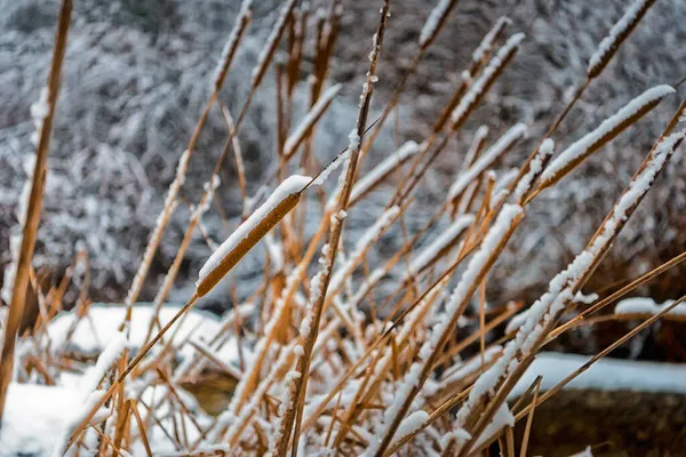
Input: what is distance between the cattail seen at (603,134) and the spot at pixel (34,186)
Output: 64.5 cm.
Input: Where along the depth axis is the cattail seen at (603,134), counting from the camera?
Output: 92.9 cm.
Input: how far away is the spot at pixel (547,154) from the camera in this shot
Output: 96.1 cm.
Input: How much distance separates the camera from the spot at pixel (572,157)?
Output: 92.0 cm.
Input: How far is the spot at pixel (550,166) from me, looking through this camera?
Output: 94.3 cm.
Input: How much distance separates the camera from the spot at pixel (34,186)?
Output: 96.4 cm.
